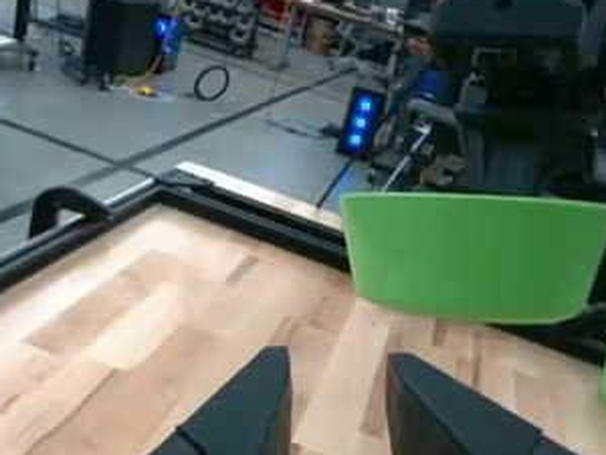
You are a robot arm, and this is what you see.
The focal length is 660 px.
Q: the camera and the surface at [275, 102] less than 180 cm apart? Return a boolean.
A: False
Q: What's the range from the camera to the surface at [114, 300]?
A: 50.8 cm
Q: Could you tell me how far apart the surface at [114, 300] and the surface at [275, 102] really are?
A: 335.0 cm
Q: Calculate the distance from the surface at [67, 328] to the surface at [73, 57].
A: 344.6 cm
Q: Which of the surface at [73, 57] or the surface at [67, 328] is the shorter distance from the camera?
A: The surface at [67, 328]
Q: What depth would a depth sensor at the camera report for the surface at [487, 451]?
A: 7.0 cm
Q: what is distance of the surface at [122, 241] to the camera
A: 59.1 cm
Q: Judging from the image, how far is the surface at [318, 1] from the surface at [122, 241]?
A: 338.2 cm
